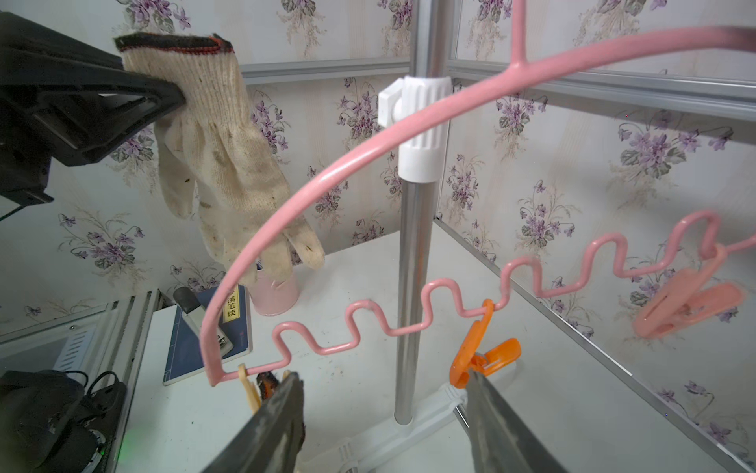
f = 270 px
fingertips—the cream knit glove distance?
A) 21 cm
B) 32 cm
A) 21 cm
